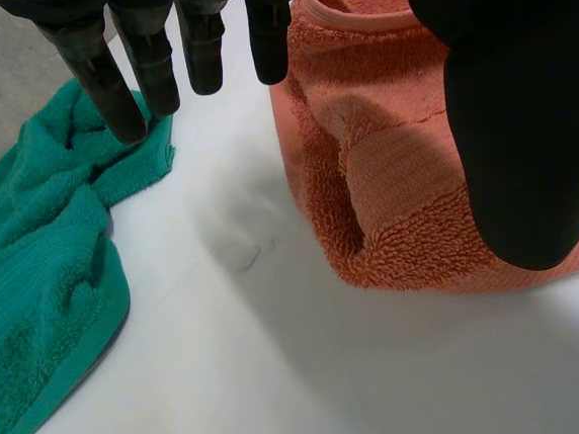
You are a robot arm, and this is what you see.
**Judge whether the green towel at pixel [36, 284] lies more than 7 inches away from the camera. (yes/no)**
yes

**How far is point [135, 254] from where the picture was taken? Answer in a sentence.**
It's about 10.4 inches away.

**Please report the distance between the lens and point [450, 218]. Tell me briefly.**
Estimated at 4.7 inches.

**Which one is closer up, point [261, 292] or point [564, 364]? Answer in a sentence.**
The nearer one is point [564, 364].

